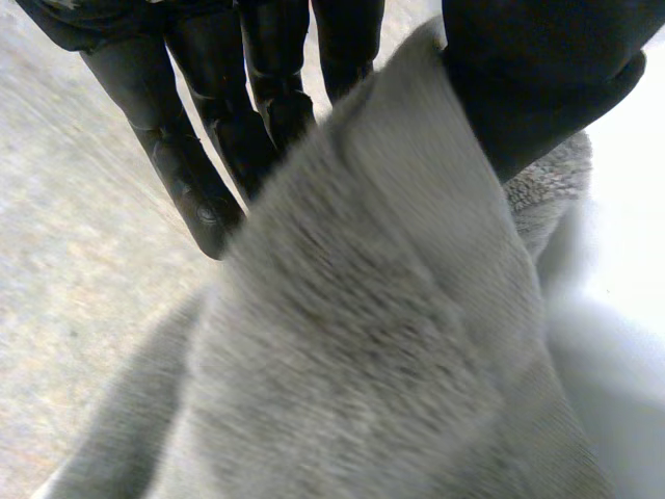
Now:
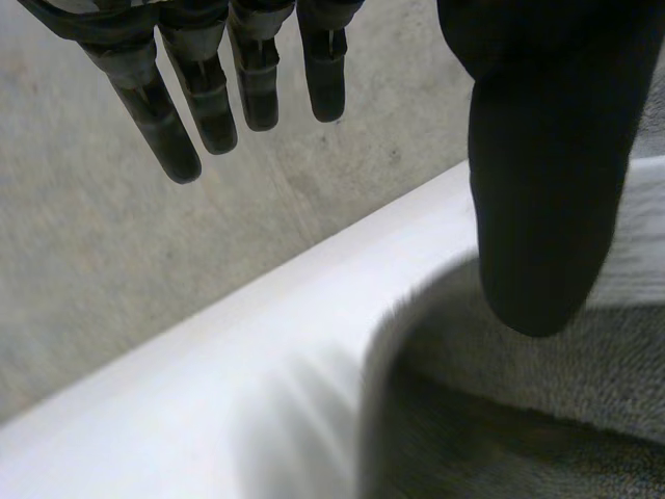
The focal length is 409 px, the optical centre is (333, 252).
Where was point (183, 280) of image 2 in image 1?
[101, 352]
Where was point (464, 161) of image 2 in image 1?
hidden
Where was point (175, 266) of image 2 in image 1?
[85, 342]
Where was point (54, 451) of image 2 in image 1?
out of view
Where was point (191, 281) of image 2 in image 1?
[111, 349]
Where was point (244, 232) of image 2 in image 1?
[148, 277]
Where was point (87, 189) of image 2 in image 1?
out of view
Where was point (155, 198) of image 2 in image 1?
[30, 280]
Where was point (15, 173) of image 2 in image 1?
out of view
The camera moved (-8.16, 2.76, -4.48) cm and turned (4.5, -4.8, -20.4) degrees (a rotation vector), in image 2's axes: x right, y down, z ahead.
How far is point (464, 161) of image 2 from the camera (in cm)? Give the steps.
In image 1: hidden, so can't triangulate
Depth by eye ≈ 78.2 cm
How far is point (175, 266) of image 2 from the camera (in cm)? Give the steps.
In image 1: (85, 342)
Lens distortion: small
Without the rotation = (85, 342) rotated by (-4.5, 4.8, 20.4) degrees = (106, 287)
Parallax in x = 106 - 175 = -69 px
Pixels from centre = 106 - 333 = -227 px
Depth = (focal length × move right - pixels from centre × move ahead) / parallax = (409 × (-8.16) - (-227) × (-4.48)) / (-69) = (-3337.44 - 1016.96) / (-69) = -4354.4 / (-69) = 63.1 cm
